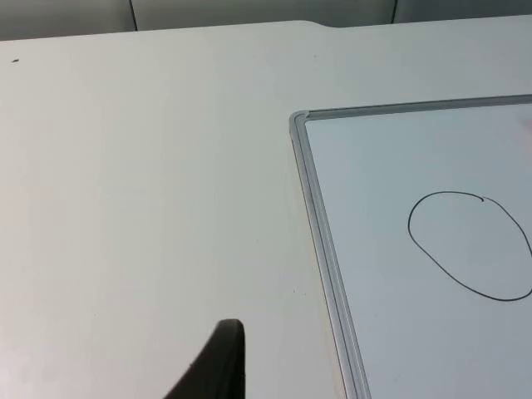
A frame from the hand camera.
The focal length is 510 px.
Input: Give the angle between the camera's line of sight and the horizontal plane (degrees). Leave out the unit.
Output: 47
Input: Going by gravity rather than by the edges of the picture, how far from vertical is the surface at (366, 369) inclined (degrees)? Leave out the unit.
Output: 86
